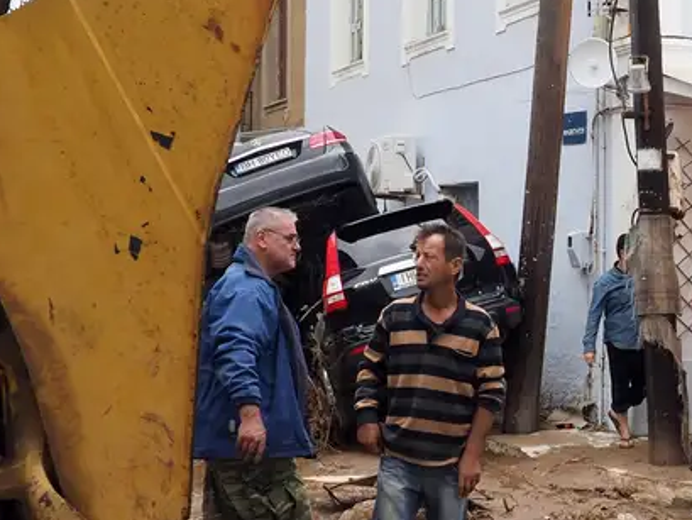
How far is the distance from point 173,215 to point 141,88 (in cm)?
30

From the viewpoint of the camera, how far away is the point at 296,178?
11.9 meters

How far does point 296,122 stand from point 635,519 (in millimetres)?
13261

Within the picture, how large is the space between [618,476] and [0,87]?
6.79m

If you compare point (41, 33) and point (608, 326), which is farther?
point (608, 326)

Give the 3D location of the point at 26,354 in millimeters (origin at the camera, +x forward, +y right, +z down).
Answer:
(3316, -723, 221)

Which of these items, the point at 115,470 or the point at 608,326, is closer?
the point at 115,470

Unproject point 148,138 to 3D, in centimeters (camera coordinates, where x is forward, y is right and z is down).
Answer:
(334, -45, -28)

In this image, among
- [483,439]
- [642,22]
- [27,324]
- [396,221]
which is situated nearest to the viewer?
[27,324]

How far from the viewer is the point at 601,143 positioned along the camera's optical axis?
12023 mm

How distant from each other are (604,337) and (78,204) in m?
8.08

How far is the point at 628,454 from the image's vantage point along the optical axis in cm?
1044

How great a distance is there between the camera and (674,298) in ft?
31.7

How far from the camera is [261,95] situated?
22680mm

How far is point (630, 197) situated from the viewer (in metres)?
11.7

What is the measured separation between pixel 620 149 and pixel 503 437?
2714mm

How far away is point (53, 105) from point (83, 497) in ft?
2.98

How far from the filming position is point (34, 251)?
10.8 ft

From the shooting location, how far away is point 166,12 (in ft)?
11.0

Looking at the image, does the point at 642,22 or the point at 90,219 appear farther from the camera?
the point at 642,22

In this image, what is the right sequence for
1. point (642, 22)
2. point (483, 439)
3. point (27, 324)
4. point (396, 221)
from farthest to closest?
point (396, 221) → point (642, 22) → point (483, 439) → point (27, 324)

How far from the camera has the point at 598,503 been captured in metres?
8.53

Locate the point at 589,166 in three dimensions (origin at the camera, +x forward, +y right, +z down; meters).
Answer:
(12.28, 2.18, -0.84)
